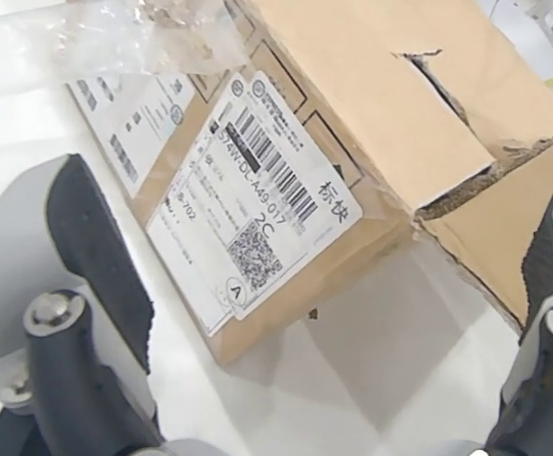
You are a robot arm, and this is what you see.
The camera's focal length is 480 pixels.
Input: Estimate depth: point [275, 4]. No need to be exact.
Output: 20 centimeters
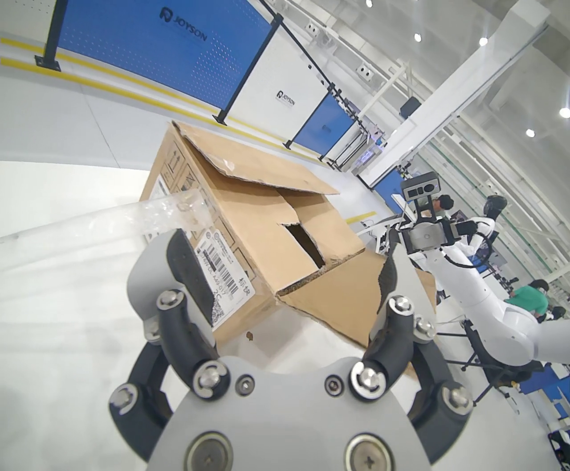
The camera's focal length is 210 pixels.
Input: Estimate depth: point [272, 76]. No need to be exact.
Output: 235 centimeters
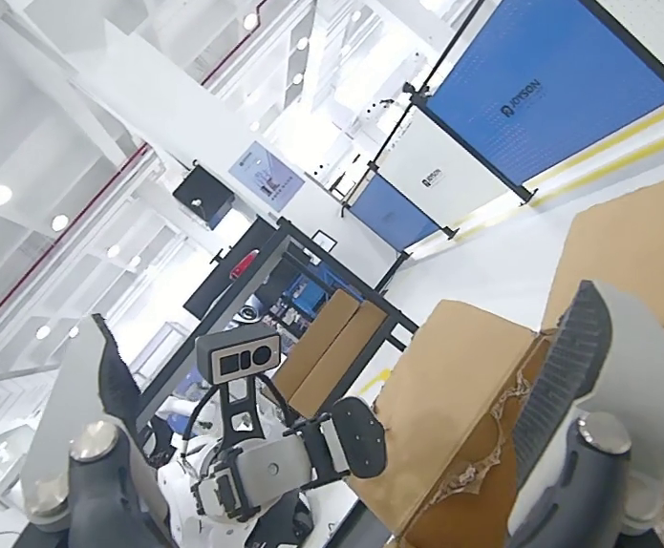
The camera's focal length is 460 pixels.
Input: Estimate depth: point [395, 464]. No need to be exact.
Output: 45 centimeters
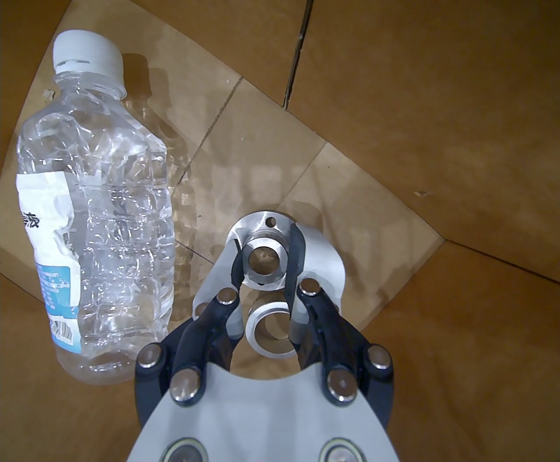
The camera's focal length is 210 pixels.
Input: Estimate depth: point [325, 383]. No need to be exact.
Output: 6 centimeters
